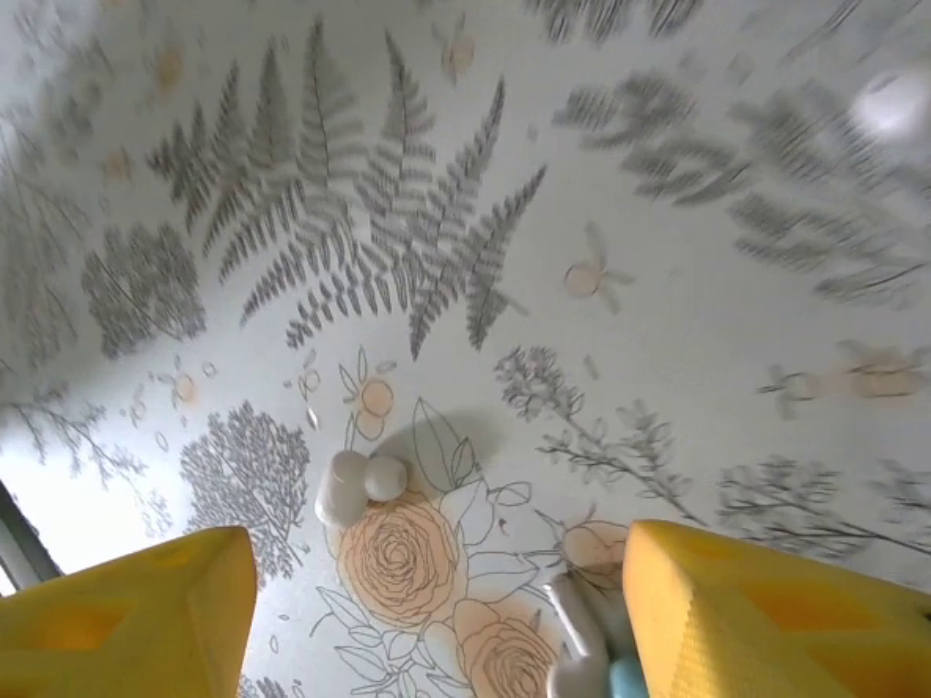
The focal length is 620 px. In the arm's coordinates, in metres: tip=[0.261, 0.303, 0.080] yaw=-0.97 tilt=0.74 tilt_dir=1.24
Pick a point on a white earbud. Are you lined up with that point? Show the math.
White earbud: pixel (357, 483)
Where the gripper would land if lowered straight down: (564, 495)
Offset right in the image ≈ -0.053 m
Offset up in the image ≈ 0.002 m
Image right, in the arm's axes = (cos(yaw), sin(yaw)) = (cos(-0.97), sin(-0.97)) = (0.565, -0.825)
Image up, in the arm's axes = (-sin(yaw), cos(yaw)) = (0.825, 0.565)
Move = offset right * image right + offset up * image up = -0.053 * (0.565, -0.825) + 0.002 * (0.825, 0.565) = (-0.028, 0.045) m
Goal = tip + move = (0.261, 0.303) + (-0.028, 0.045) = (0.233, 0.348) m
Length of the move = sqrt((-0.028)^2 + 0.045^2) = 0.053 m
Lined up (within 0.02 m)? 0.053 >= 0.02, so no
